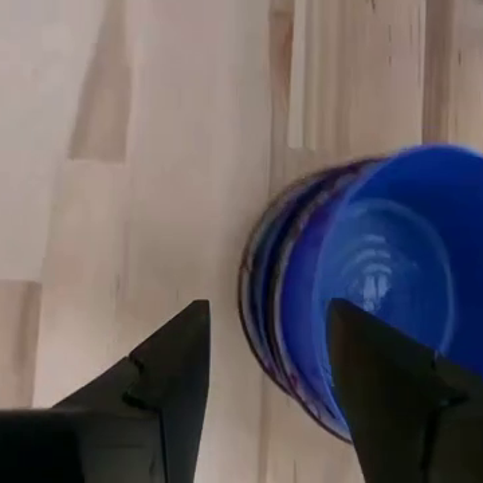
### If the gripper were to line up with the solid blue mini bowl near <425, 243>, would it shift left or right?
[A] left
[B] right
B

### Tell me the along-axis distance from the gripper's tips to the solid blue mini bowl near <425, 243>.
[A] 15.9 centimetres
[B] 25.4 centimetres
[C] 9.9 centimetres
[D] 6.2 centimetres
C

